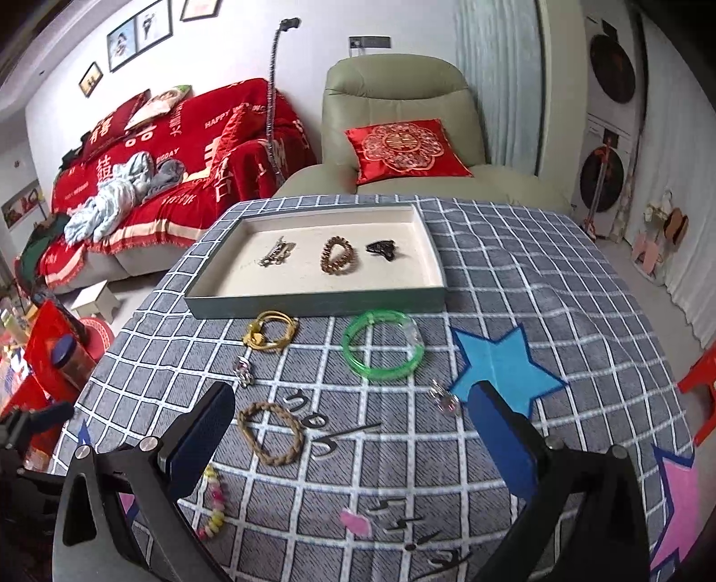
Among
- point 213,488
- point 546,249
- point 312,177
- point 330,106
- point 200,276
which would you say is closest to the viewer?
point 213,488

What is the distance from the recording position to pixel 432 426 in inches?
7.49

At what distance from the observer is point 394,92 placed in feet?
3.480

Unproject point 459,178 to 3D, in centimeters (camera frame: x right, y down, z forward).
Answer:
(34.9, -39.2, 85.6)

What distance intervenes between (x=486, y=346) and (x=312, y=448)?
0.182 meters

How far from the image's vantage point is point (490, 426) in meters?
0.081

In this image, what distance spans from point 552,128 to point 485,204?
892 millimetres

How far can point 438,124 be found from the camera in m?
1.024

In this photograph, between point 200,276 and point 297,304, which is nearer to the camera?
point 297,304

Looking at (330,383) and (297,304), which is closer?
(330,383)

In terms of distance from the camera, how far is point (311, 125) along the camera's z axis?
148.8 centimetres

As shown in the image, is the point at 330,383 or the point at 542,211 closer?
the point at 330,383

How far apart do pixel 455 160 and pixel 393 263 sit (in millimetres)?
810

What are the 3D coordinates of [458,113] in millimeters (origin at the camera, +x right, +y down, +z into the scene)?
(484, -858, 1067)

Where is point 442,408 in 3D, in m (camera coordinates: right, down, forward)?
(0.069, 0.093, 0.201)

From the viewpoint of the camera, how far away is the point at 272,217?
43.4cm

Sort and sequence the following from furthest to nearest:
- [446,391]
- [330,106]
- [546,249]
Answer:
[330,106] → [546,249] → [446,391]

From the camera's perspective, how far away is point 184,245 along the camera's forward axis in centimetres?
102.9

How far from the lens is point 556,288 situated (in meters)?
0.298

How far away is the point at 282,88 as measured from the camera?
4.390ft

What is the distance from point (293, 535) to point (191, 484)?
0.414 feet

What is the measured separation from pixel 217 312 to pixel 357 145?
3.178 ft

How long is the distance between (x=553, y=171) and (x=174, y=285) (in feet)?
4.781
